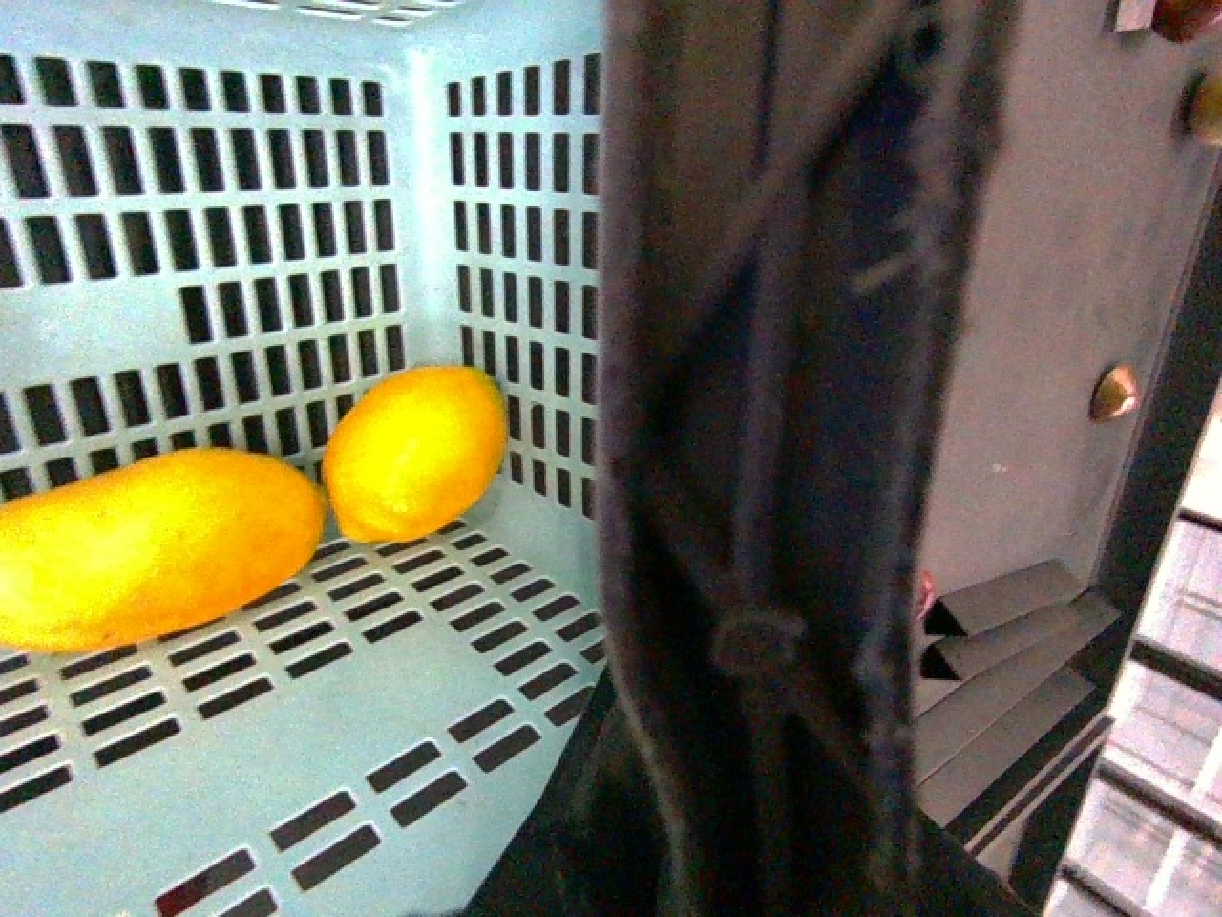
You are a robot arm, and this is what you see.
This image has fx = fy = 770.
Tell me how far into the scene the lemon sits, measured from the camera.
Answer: Approximately 29.0 cm.
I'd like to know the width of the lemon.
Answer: Approximately 7.2 cm.
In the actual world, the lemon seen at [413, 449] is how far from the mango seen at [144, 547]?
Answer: Approximately 9.4 cm.
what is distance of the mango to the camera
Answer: Approximately 24.0 cm.
